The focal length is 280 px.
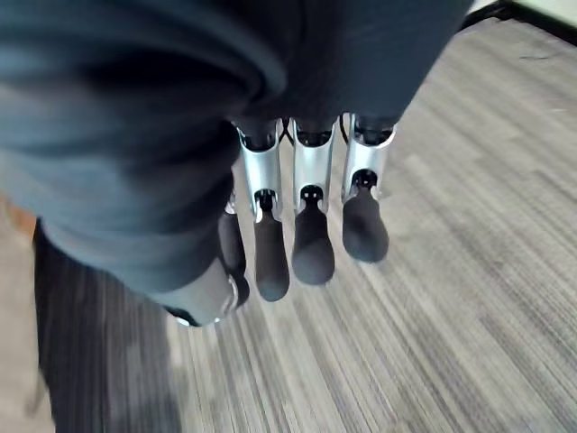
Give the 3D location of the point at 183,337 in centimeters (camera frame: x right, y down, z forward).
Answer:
(-20.1, 23.6, 62.6)

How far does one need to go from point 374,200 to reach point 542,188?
2.012 feet

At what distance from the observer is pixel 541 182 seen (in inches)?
21.18

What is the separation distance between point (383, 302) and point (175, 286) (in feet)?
1.640

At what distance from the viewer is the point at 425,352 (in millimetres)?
467

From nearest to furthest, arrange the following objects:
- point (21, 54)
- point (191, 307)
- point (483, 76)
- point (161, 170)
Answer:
point (21, 54) < point (161, 170) < point (191, 307) < point (483, 76)

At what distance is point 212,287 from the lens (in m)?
0.112

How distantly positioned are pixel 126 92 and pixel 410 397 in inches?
21.28

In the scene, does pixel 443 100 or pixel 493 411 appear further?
pixel 443 100

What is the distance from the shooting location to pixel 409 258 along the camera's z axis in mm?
550

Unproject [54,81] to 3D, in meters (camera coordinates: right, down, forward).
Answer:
(-0.037, -0.025, 0.047)

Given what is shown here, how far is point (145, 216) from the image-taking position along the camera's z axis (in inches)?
2.81

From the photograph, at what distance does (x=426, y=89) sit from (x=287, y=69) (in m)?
0.858

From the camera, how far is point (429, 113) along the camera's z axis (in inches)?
27.93

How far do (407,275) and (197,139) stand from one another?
0.549 m

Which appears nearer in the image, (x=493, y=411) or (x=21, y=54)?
(x=21, y=54)

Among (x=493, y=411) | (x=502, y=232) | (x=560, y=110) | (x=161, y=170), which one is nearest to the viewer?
(x=161, y=170)

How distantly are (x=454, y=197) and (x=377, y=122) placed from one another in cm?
56.8

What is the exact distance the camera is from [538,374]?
40.7cm

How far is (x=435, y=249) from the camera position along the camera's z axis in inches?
21.34

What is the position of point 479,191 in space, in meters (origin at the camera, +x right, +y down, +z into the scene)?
(0.408, -0.077, 0.571)

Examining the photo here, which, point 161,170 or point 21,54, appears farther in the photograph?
point 161,170

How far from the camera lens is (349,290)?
0.556 meters
